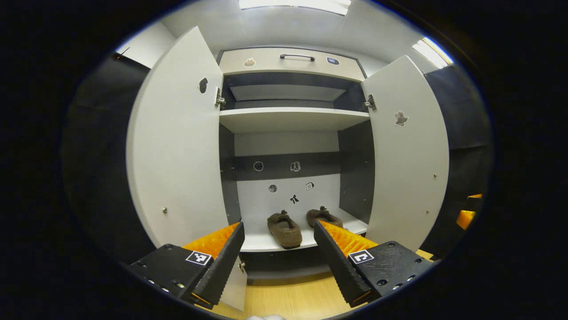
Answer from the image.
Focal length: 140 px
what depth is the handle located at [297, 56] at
14.1 inches
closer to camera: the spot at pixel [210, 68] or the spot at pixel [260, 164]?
the spot at pixel [210, 68]
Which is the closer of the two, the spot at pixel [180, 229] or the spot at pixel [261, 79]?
the spot at pixel [180, 229]
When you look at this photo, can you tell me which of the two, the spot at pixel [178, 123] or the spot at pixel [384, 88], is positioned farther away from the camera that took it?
the spot at pixel [384, 88]
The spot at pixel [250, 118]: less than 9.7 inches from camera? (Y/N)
N
